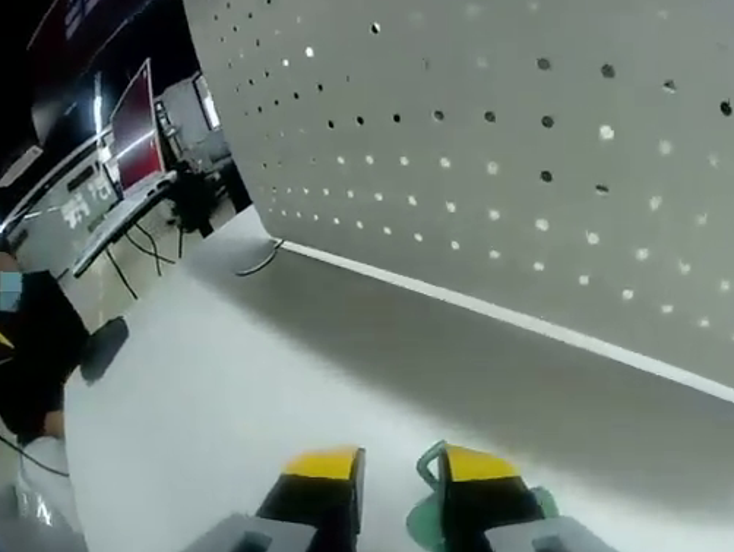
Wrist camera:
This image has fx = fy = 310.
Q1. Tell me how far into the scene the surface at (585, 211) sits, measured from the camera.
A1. It's 11.0cm away.

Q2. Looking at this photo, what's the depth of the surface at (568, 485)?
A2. Roughly 9.7cm from the viewpoint.

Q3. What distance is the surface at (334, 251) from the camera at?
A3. Looks like 27.4cm.

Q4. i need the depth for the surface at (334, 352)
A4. 20.5cm, roughly.

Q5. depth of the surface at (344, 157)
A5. The camera is 19.2cm from the surface at (344, 157).

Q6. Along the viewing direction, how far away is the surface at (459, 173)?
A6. It's 14.5cm away.

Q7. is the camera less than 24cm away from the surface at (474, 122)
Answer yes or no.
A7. yes

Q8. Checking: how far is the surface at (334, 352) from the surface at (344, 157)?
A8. Straight line: 13.0cm.

